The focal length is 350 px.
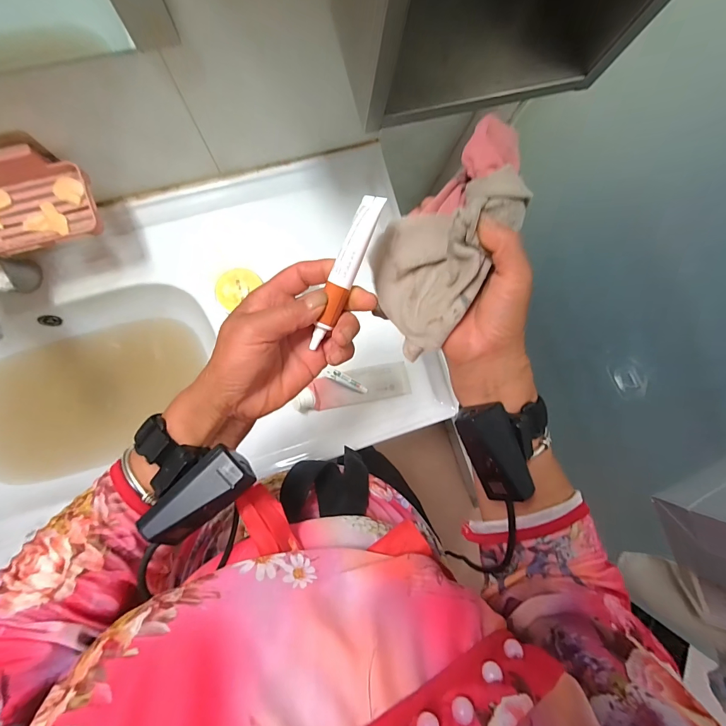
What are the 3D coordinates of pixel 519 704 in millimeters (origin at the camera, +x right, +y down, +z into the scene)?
(72, 157, 163)

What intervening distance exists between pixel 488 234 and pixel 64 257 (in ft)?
1.97

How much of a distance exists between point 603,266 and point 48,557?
0.70 meters

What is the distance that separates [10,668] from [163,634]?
0.10 m

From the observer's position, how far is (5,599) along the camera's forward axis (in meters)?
0.22

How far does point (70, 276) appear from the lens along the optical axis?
21.00 inches

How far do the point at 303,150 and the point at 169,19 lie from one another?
0.813 ft

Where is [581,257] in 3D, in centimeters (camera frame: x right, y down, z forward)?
(34.7, -16.7, 56.2)

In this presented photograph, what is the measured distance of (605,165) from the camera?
490mm

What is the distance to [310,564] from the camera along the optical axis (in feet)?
0.81

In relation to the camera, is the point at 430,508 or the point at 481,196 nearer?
the point at 481,196

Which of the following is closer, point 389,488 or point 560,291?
point 389,488

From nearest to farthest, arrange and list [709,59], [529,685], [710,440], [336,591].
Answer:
[529,685] → [336,591] → [709,59] → [710,440]

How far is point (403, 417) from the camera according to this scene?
0.58 meters

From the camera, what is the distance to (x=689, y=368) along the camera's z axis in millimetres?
447

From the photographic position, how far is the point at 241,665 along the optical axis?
0.17 metres

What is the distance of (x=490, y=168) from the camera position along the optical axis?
0.25m

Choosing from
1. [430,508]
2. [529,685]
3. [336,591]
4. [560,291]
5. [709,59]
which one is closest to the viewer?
[529,685]

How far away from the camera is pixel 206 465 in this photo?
23.2cm

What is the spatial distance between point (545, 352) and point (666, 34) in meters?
0.44

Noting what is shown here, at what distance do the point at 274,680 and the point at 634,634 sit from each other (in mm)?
231

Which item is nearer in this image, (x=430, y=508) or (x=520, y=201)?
(x=520, y=201)

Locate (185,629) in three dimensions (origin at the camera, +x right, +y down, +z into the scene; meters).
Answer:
(-0.091, 0.136, 0.181)
